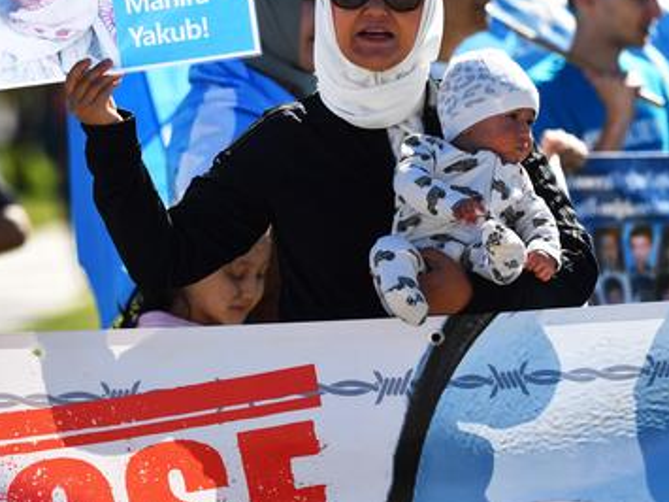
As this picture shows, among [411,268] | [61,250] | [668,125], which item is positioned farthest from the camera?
[61,250]

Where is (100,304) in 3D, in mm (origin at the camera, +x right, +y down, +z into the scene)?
(-684, 157, 12378)

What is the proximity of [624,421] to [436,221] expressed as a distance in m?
0.57

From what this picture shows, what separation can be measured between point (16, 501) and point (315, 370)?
64 centimetres

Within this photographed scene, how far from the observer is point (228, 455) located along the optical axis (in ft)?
27.3

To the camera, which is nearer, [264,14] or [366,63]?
[366,63]

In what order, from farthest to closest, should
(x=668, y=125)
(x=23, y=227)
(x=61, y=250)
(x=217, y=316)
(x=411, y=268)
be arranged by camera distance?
(x=61, y=250), (x=23, y=227), (x=668, y=125), (x=217, y=316), (x=411, y=268)

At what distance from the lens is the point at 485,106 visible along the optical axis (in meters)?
8.35

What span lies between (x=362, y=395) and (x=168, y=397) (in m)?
0.38

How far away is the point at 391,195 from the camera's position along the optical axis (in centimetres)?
851

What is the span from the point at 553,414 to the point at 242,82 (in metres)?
3.19

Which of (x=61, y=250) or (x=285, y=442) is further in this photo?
(x=61, y=250)

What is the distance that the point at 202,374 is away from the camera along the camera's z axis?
831 cm

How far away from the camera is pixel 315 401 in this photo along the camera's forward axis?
8.34 metres

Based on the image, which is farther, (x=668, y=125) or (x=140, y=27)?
(x=668, y=125)

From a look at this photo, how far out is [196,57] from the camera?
9162 millimetres

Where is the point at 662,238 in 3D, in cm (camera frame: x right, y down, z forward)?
(104, -4, 1334)

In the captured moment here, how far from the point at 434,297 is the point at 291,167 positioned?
1.62 ft

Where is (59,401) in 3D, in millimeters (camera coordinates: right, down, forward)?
(-535, 291, 8226)

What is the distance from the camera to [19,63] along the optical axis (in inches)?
339

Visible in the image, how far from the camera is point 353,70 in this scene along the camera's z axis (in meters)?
8.43

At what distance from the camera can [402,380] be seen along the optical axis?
8305 mm

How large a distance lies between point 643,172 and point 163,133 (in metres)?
2.05
